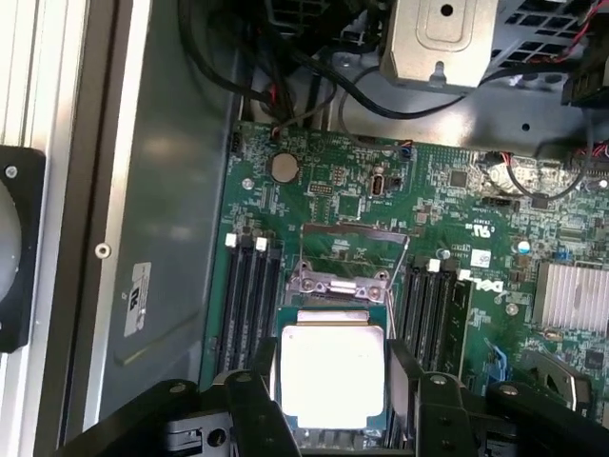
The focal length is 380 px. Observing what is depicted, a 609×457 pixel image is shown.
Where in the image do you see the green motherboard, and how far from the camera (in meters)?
(362, 204), 0.266 meters

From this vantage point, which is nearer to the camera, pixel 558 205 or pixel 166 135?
pixel 166 135

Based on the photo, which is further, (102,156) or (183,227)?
(183,227)

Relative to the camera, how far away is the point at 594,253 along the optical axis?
0.855 feet

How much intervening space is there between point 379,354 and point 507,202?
17.4cm

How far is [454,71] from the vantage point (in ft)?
0.593

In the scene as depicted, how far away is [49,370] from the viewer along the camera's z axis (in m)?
0.116

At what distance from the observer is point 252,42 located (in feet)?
0.902

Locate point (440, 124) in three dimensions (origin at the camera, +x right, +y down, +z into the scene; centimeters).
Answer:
(10.1, -8.1, 27.7)

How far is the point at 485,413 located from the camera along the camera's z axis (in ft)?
0.310

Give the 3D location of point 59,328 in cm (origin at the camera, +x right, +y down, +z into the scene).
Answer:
(-7.7, 3.0, 11.6)

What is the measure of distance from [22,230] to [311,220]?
8.92 inches

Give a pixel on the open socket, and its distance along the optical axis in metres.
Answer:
(348, 271), 0.266 metres

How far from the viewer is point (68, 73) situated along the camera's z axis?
296 millimetres

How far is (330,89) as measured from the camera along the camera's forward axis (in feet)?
0.926

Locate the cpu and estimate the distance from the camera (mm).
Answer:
[333, 377], 135 mm

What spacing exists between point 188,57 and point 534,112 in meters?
0.245

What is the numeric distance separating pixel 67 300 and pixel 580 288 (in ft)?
0.968

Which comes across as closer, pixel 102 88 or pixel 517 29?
pixel 102 88

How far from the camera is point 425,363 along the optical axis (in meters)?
0.260
